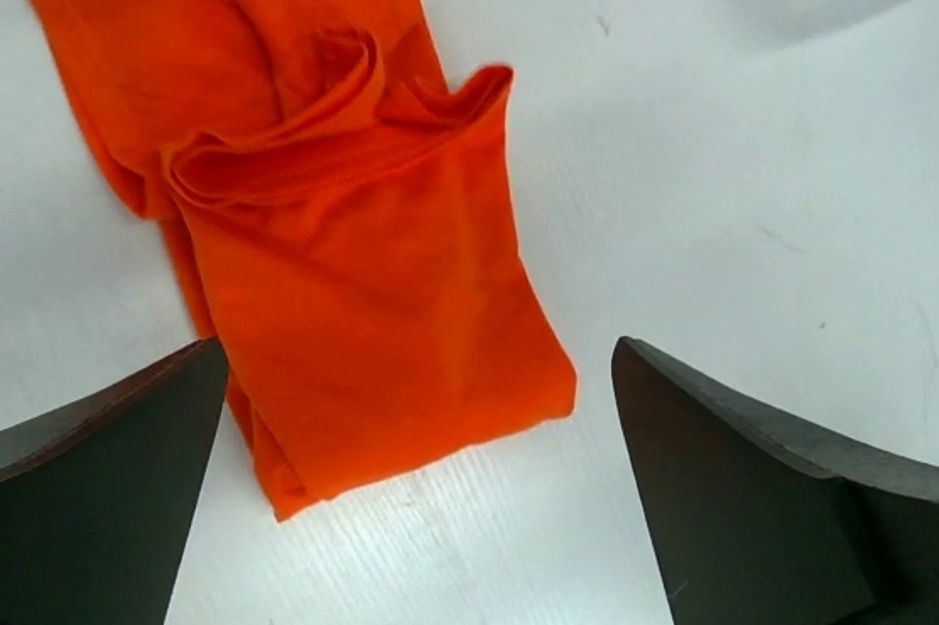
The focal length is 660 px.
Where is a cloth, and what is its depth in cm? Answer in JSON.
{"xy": [227, 5], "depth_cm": 29.8}
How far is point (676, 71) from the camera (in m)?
0.389
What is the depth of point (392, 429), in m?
0.300
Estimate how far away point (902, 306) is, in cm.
43.6
